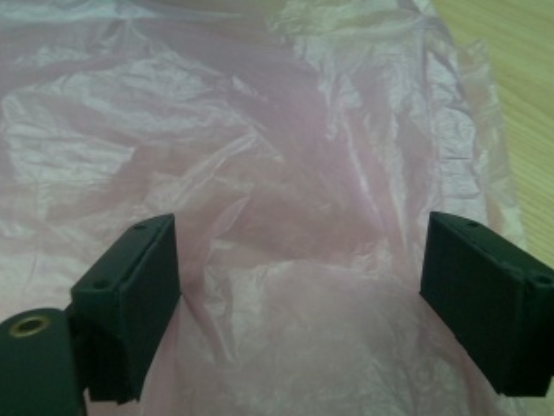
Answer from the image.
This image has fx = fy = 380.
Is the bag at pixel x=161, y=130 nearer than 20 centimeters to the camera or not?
Yes

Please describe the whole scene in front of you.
A thin, crinkled, pale pink plastic sheet or bag covers most of the view, catching the light along its creases. It lies on a light wood-grain surface that shows at the right. My two dark gripper fingers are visible at the left and right, with nothing held between them.

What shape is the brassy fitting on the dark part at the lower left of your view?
A round ring

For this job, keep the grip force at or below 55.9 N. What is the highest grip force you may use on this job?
55.9 N

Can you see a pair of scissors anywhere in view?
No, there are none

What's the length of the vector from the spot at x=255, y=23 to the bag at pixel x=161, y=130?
7.7 centimeters

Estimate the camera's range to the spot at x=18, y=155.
12.3 centimeters

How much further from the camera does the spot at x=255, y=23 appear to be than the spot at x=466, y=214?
6.4 centimeters

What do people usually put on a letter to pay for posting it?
A postage stamp

